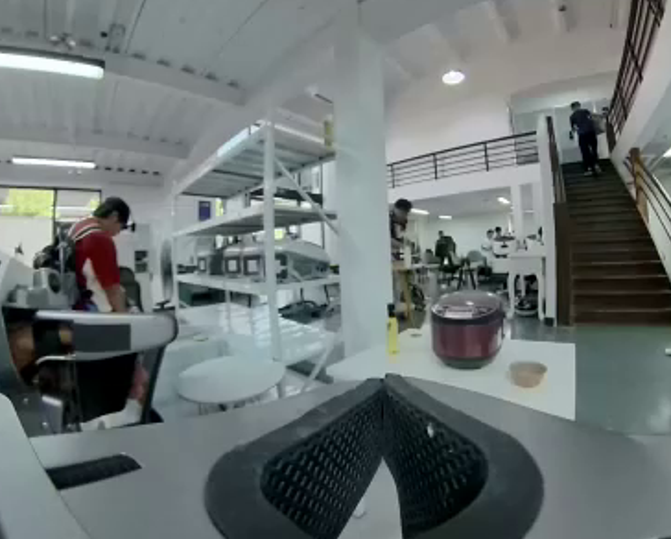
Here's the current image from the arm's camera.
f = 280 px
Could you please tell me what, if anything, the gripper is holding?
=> The gripper does not appear to be holding anything.
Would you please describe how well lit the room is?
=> The room is brightly lit, with ceiling lights switched on and daylight at the windows on the left.
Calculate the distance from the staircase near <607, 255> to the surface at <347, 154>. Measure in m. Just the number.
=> 3.55
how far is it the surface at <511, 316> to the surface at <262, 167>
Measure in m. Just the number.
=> 3.05
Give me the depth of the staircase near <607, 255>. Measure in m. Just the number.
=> 2.53
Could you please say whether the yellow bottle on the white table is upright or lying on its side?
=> The yellow bottle is standing upright.
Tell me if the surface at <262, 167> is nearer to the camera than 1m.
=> No
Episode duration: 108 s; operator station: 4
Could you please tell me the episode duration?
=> 108 s
